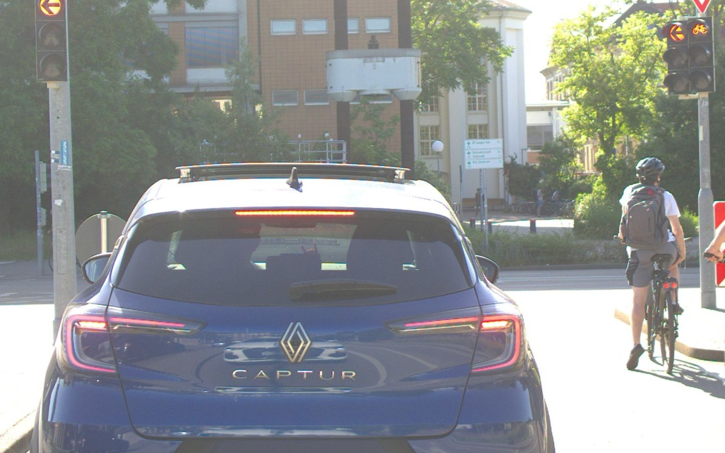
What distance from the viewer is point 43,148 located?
52359mm

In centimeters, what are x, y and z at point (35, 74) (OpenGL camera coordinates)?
(-1110, 513, -5240)

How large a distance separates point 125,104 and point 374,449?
48.8 metres

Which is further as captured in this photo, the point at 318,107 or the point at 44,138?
the point at 318,107

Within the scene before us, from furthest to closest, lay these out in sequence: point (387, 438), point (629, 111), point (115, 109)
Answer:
point (629, 111) > point (115, 109) > point (387, 438)

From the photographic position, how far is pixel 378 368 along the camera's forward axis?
4.90m

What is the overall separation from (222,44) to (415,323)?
248ft

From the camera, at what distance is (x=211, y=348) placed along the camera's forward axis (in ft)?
15.9

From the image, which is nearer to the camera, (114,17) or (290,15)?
(114,17)

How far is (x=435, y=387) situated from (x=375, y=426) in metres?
0.23

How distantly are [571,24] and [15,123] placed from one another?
36.0 metres

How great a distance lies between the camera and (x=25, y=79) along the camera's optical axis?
172 feet

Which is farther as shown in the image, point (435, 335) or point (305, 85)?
point (305, 85)

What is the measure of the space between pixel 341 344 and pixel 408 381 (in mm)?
258

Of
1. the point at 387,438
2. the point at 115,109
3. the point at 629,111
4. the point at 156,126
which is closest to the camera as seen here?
the point at 387,438

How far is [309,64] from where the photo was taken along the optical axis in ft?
260

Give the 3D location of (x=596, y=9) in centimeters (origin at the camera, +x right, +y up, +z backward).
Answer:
(1207, 1112, -7964)

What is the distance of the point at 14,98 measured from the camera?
169 ft

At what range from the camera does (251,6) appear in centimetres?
7953

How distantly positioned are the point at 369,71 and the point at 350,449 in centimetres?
5335

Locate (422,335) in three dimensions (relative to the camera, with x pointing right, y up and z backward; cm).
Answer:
(19, -34, -490)

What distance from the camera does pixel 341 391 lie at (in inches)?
191

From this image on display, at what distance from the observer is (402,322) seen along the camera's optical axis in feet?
16.2
